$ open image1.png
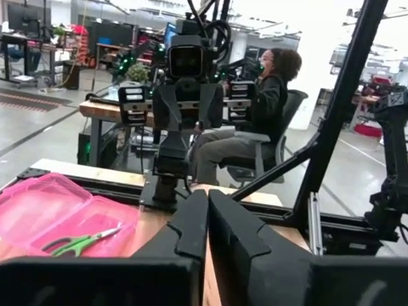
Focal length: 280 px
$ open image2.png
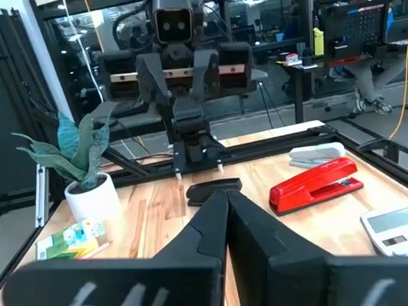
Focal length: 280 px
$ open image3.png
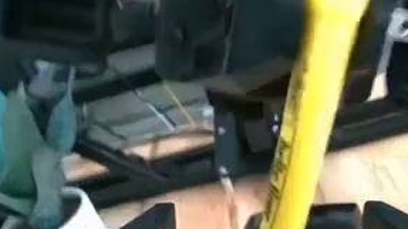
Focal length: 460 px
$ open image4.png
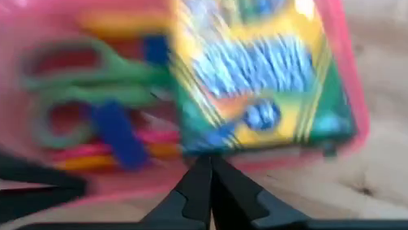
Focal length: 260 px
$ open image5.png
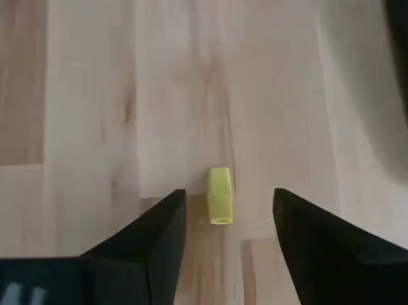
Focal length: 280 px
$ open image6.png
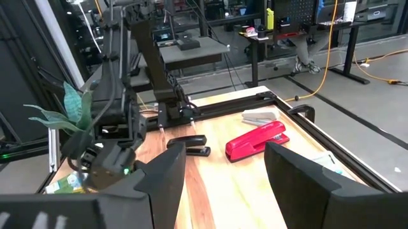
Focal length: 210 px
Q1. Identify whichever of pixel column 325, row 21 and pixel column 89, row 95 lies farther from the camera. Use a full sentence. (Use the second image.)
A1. Of pixel column 325, row 21 and pixel column 89, row 95, the more remote from the camera is pixel column 89, row 95.

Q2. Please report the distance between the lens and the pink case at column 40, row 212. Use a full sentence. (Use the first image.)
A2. As far as I can tell, the pink case at column 40, row 212 is 54.5 centimeters from the camera.

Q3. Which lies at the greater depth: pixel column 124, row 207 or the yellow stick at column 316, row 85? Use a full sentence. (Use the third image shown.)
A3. From the camera's viewpoint, the farther of pixel column 124, row 207 and the yellow stick at column 316, row 85 is pixel column 124, row 207.

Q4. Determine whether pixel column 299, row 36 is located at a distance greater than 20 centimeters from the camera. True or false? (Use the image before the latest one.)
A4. False

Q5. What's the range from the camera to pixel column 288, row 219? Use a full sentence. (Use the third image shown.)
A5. The distance from the camera to pixel column 288, row 219 is 10.0 centimeters.

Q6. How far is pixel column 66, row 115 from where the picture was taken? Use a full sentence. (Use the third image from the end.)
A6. As far as I can tell, pixel column 66, row 115 is 15.9 centimeters from the camera.

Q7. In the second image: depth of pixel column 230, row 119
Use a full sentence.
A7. The z-distance from the camera to pixel column 230, row 119 is 375.6 centimeters.

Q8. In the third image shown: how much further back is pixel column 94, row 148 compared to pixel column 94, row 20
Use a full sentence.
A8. The front-to-back separation from pixel column 94, row 20 back to pixel column 94, row 148 is 42.0 centimeters.

